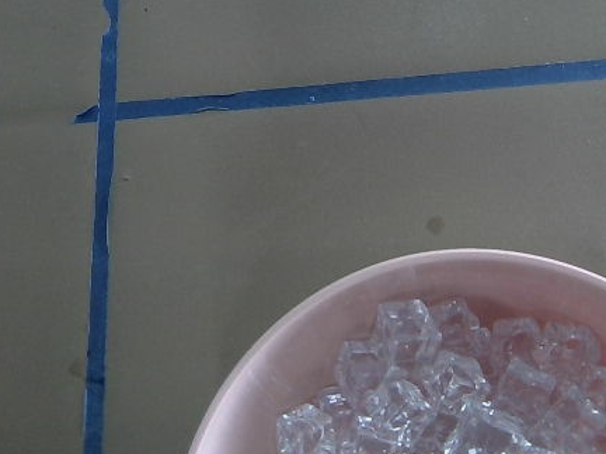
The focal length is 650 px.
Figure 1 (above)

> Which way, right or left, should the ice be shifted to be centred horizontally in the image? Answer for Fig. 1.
Left.
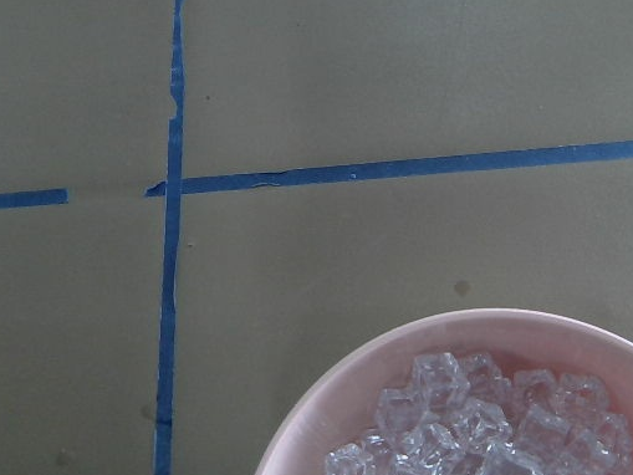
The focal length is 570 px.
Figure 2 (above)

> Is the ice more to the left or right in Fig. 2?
Right.
